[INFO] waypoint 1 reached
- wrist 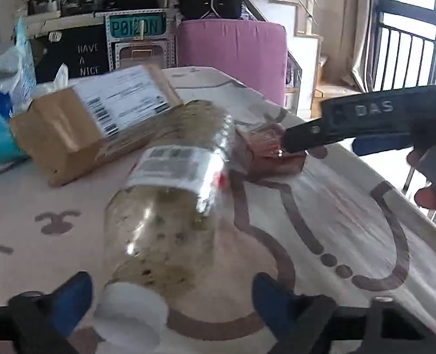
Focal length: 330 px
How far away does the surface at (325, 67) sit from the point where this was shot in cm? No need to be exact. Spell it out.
two hundred ninety-eight centimetres
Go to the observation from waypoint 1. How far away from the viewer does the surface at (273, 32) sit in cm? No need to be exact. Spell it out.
two hundred centimetres
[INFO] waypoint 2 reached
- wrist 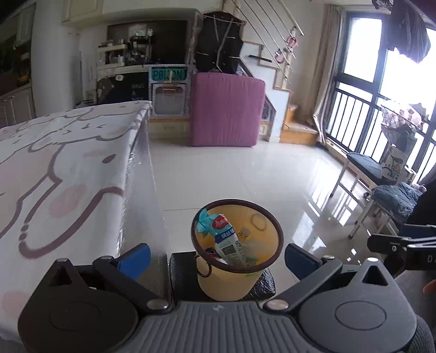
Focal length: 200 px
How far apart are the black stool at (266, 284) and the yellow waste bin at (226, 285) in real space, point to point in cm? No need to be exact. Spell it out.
twenty-five centimetres
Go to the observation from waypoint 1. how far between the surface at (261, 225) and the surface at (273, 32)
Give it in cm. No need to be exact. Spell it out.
two hundred seven centimetres
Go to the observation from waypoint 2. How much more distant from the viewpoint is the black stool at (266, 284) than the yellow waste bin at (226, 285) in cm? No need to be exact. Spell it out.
seventeen centimetres
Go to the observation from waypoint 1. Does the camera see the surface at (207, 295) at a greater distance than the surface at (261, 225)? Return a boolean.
false
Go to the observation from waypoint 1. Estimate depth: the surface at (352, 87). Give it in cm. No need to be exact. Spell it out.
two hundred eighty-four centimetres
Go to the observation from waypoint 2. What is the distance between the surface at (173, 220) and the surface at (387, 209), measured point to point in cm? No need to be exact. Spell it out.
one hundred thirty-two centimetres
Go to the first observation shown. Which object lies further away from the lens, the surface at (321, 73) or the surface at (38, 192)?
the surface at (321, 73)
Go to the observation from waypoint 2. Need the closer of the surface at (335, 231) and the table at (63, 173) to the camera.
the table at (63, 173)
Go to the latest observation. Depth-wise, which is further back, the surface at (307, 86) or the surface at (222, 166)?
the surface at (307, 86)
